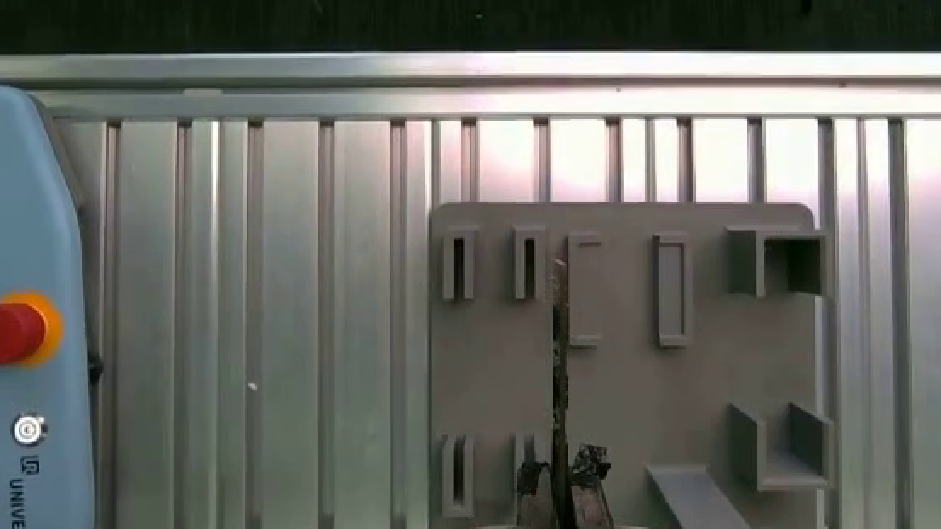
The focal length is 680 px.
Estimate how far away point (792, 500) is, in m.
0.361
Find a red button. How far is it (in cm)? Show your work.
Position in the image: (7, 329)
Endpoints: (8, 303), (8, 363)
Size in the image = 363 − 303 = 60 px
Actual size ≈ 2.8 cm
Distance = focal length × actual size ÷ size in the image = 680 × 2.8 ÷ 60 = 31.7 cm
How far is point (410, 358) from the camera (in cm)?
36.7
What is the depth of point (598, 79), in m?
0.373
